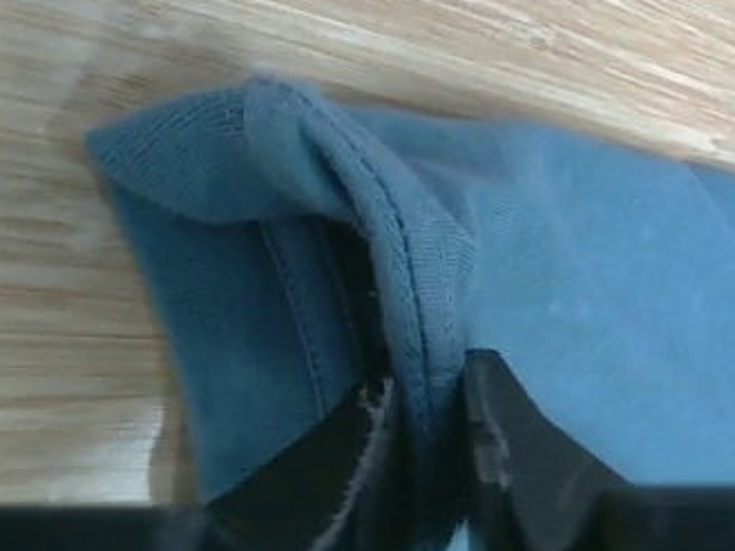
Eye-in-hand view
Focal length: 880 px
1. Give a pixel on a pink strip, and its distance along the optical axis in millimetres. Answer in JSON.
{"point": null, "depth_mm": null}
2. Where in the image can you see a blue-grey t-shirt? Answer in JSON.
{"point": [724, 320]}
